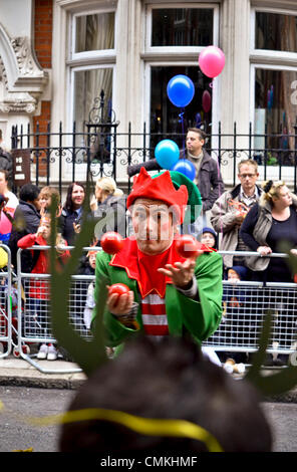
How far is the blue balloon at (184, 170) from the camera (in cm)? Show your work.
Edge pixels: (173, 166), (195, 178)
Physical size ≈ 22.3 cm
Size in the image = √((195 − 173)² + (178 − 166)²) = 25 px
Focal length ≈ 1430 px
Depth = focal length × physical size ÷ size in the image = 1430 × 22.3 ÷ 25 = 1275.6 cm
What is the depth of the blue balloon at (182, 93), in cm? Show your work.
Edge pixels: (180, 74), (180, 108)
Physical size ≈ 30.8 cm
Size in the image = 108 − 74 = 34 px
Depth = focal length × physical size ÷ size in the image = 1430 × 30.8 ÷ 34 = 1295.4 cm
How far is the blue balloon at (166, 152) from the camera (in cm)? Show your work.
Edge pixels: (166, 139), (166, 169)
Physical size ≈ 26.4 cm
Size in the image = 169 − 139 = 30 px
Depth = focal length × physical size ÷ size in the image = 1430 × 26.4 ÷ 30 = 1258.4 cm
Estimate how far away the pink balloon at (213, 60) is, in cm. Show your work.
Edge pixels: (211, 45), (211, 79)
Physical size ≈ 33.1 cm
Size in the image = 79 − 45 = 34 px
Depth = focal length × physical size ÷ size in the image = 1430 × 33.1 ÷ 34 = 1392.1 cm
